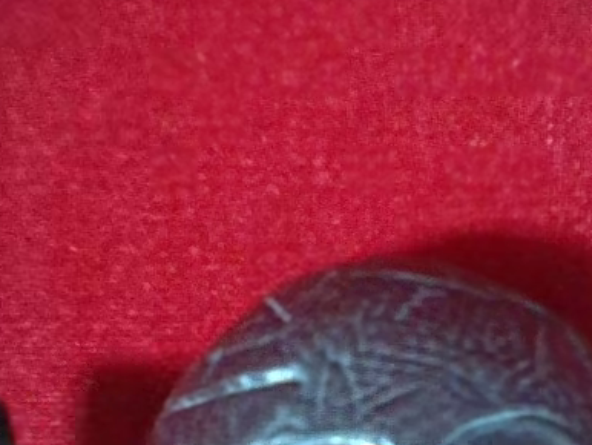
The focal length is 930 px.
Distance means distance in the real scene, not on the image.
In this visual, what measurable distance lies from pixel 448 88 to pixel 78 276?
0.199 feet

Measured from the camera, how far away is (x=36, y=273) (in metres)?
0.141

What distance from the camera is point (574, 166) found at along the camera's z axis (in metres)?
0.130

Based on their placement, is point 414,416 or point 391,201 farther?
point 391,201

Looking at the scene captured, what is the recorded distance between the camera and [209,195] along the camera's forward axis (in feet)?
0.445

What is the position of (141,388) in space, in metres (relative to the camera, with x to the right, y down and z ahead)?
(-0.023, 0.025, 0.142)

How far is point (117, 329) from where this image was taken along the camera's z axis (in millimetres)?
141

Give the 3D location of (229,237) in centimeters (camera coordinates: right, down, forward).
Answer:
(-1.0, 0.2, 13.7)

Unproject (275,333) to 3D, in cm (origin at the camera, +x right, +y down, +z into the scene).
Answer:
(-0.2, 1.2, 9.8)

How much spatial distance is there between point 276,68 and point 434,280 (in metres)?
0.045

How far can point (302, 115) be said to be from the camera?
0.434 ft

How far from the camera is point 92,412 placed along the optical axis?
14.3 centimetres

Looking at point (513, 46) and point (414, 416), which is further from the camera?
point (513, 46)

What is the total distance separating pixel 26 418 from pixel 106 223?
0.033 meters

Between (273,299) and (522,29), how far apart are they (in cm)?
5.4

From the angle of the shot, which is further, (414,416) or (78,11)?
(78,11)

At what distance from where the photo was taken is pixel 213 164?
135 mm

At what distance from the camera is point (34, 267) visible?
14.1 centimetres

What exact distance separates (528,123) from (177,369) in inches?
2.47

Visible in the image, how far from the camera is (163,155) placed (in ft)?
0.444

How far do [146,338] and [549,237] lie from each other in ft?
0.200
